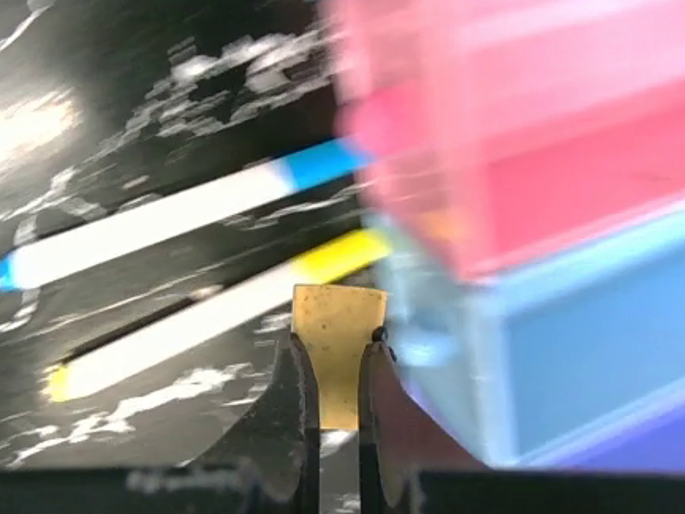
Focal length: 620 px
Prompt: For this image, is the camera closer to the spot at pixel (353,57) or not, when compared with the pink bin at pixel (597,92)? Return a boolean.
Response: True

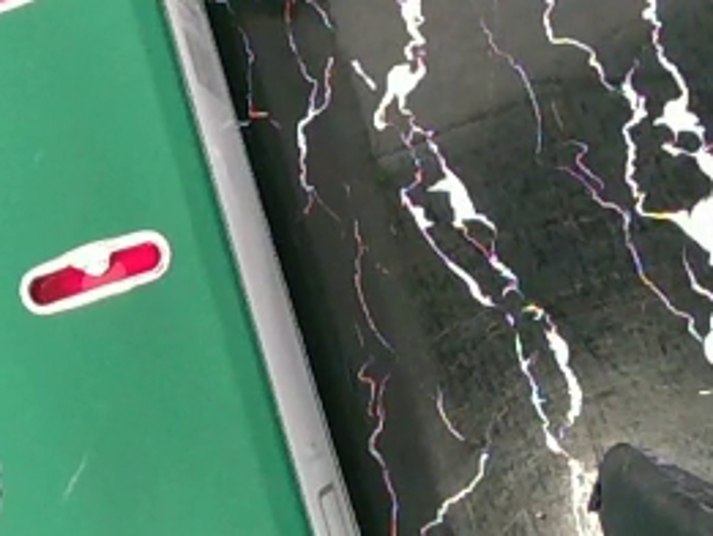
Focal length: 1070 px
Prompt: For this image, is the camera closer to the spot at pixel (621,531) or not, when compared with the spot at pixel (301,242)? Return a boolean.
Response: True

